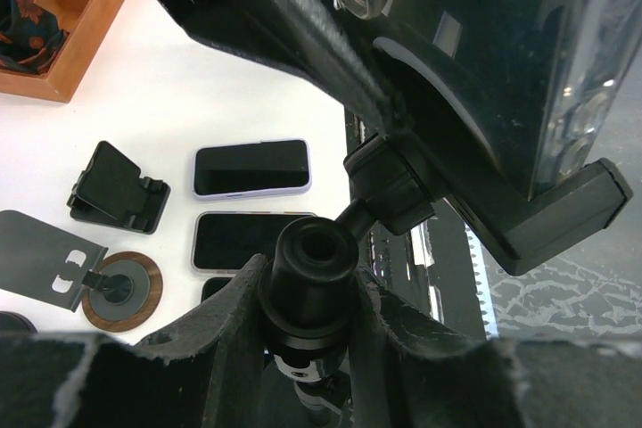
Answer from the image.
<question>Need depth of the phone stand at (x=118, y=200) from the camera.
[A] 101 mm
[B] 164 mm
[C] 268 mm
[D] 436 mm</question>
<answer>[D] 436 mm</answer>
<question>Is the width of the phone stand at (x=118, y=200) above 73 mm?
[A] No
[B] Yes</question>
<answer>[B] Yes</answer>
